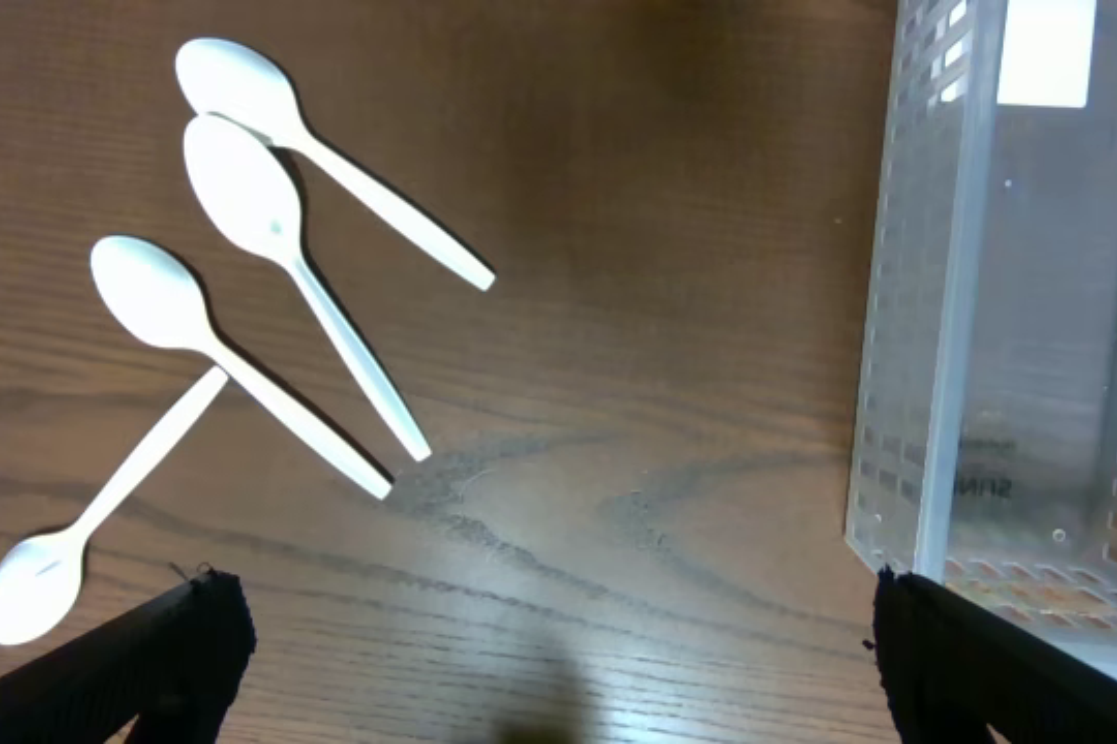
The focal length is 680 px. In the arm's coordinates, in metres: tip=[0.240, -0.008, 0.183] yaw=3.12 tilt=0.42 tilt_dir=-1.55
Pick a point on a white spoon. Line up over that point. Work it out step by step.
White spoon: at (32, 596)
Where the gripper would land: (560, 435)
Gap right in the image ~ -0.238 m
Gap up in the image ~ -0.075 m
Image right, in the arm's axes = (cos(yaw), sin(yaw)) = (cos(3.12), sin(3.12)) = (-1.000, 0.022)
Image up, in the arm's axes = (-sin(yaw), cos(yaw)) = (-0.022, -1.000)
Move = gap right * image right + gap up * image up = -0.238 * (-1.000, 0.022) + (-0.075) * (-0.022, -1.000) = (0.240, 0.070) m
Goal = tip + move = (0.240, -0.008) + (0.240, 0.070) = (0.480, 0.062) m
Distance to move = sqrt(0.240**2 + 0.070**2) = 0.250 m
Lined up before moving (within 0.02 m)? 0.250 >= 0.02, so no
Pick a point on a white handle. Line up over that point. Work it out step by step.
White handle: at (363, 362)
Where the gripper would land: (560, 435)
Gap right in the image ~ -0.086 m
Gap up in the image ~ 0.031 m
Image right, in the arm's axes = (cos(yaw), sin(yaw)) = (cos(3.12), sin(3.12)) = (-1.000, 0.022)
Image up, in the arm's axes = (-sin(yaw), cos(yaw)) = (-0.022, -1.000)
Move = gap right * image right + gap up * image up = -0.086 * (-1.000, 0.022) + 0.031 * (-0.022, -1.000) = (0.085, -0.033) m
Goal = tip + move = (0.240, -0.008) + (0.085, -0.033) = (0.325, -0.041) m
Distance to move = sqrt(0.085**2 + (-0.033)**2) = 0.091 m
Lined up before moving (within 0.02 m)? 0.091 >= 0.02, so no
